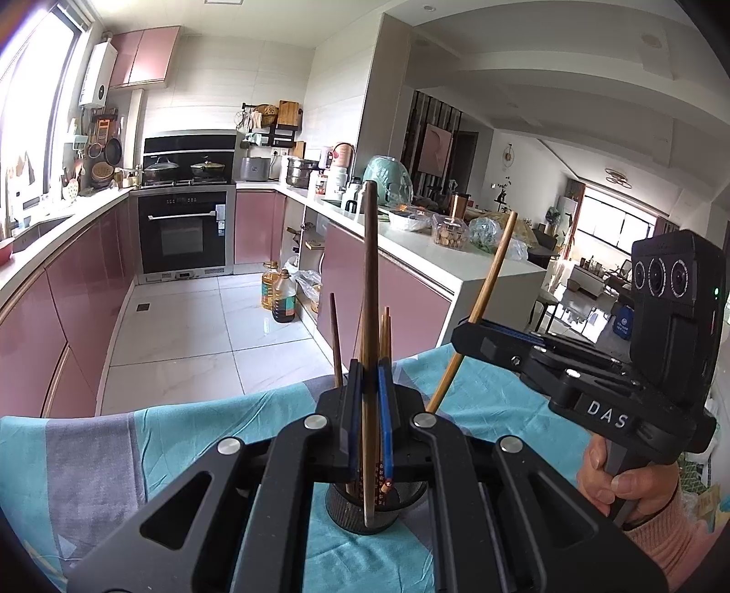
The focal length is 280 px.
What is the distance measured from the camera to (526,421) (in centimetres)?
36.1

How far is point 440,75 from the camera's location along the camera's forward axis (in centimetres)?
204.8

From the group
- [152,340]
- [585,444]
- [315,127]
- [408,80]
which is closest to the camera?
[585,444]

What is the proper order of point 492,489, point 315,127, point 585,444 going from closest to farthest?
point 492,489 < point 585,444 < point 315,127

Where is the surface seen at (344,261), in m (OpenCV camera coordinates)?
(-0.095, -0.145, 1.195)

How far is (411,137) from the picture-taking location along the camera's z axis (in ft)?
9.726

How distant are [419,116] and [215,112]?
7.619 feet

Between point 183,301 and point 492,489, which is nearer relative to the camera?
point 492,489

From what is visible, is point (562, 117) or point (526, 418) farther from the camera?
point (562, 117)

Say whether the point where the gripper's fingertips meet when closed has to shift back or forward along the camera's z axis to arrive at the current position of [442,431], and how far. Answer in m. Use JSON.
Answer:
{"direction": "back", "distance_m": 0.063}

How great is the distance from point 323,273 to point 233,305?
2.615ft

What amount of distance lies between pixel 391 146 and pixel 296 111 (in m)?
1.209

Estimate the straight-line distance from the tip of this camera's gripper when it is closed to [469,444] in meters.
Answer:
0.070

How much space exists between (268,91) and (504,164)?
3741 millimetres

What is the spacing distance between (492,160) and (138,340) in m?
4.817

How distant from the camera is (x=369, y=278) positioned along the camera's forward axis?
0.103 metres

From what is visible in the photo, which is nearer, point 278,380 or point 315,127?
point 278,380

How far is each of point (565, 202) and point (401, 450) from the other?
627.2cm

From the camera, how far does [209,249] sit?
1955mm

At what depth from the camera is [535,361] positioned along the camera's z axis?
0.361 feet

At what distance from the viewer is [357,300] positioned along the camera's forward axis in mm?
1136

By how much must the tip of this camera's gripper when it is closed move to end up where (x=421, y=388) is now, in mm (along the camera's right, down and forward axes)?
(85, 110, 283)

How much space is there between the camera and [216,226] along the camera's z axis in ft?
6.217

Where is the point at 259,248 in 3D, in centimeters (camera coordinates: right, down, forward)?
(-88.7, -39.2, 219.9)

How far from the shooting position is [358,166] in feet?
5.329

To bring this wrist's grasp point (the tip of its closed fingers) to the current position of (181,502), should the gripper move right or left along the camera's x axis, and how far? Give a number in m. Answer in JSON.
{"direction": "left", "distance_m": 0.043}

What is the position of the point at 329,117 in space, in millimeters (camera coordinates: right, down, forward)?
(-282, -1337, 1802)
